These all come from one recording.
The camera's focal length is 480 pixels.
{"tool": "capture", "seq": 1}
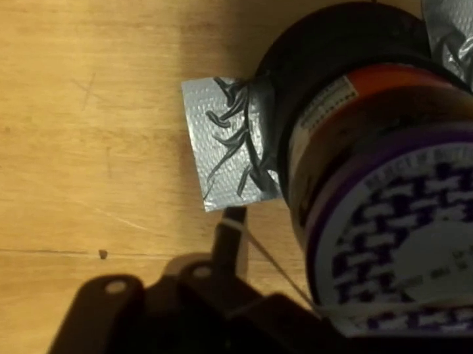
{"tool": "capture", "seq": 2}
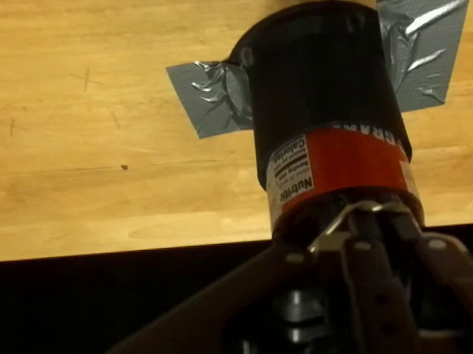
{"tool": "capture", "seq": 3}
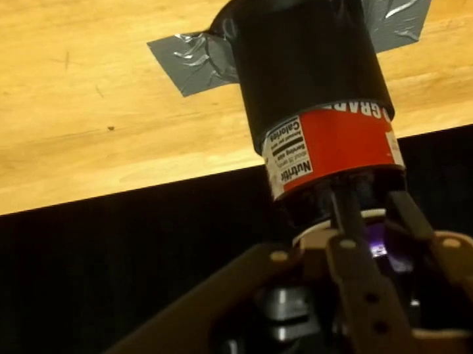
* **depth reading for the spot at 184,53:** 0.28 m
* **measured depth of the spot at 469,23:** 0.31 m
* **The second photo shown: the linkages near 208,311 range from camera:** 0.10 m
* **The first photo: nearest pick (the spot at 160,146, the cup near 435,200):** the cup near 435,200
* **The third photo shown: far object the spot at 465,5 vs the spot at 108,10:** the spot at 465,5
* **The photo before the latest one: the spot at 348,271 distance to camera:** 0.11 m
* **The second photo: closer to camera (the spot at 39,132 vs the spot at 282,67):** the spot at 282,67
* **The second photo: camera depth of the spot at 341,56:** 0.23 m
